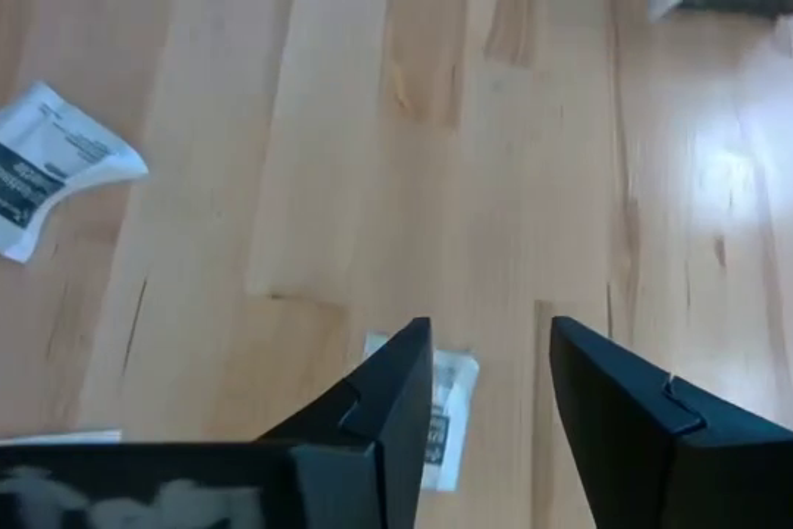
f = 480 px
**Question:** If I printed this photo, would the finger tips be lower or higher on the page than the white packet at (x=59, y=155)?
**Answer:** lower

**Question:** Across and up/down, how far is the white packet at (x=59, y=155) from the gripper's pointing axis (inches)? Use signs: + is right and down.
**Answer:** [-6.2, -1.3]

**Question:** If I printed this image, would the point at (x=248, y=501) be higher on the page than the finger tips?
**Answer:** no

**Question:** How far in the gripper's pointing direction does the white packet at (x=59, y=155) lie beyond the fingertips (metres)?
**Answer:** 0.080

